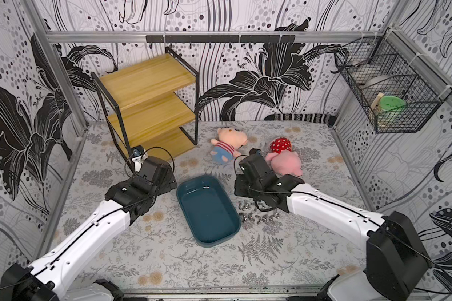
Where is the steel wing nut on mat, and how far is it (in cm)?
(244, 206), 96.2 cm
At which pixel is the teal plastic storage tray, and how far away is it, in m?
(212, 220), 0.928 m
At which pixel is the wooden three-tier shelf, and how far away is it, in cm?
(152, 103), 108.4 cm
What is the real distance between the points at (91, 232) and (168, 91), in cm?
51.3
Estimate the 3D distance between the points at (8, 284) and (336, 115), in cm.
129.5
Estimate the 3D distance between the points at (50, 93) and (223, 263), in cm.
86.7
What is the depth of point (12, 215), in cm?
81.0
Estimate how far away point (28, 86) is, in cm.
86.5
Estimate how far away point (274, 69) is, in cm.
107.8
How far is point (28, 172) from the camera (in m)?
0.877
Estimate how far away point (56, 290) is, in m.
0.407
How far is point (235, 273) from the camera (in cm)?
82.1
